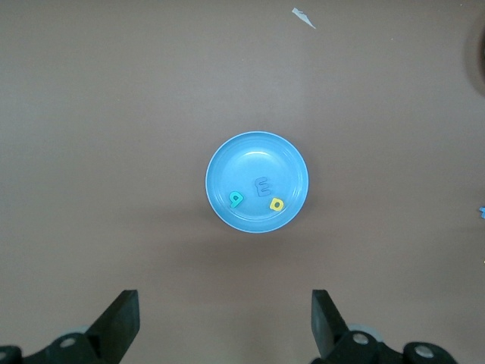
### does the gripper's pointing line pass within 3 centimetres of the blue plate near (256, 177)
No

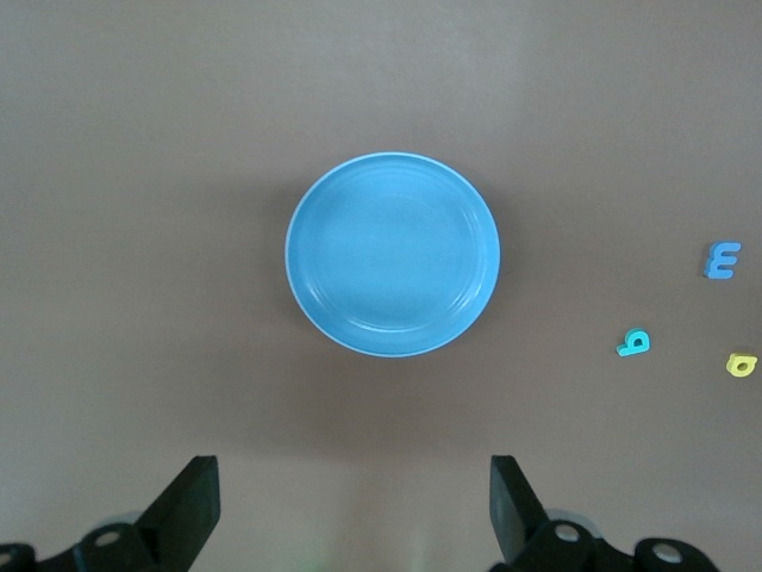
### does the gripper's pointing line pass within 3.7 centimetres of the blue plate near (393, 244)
No

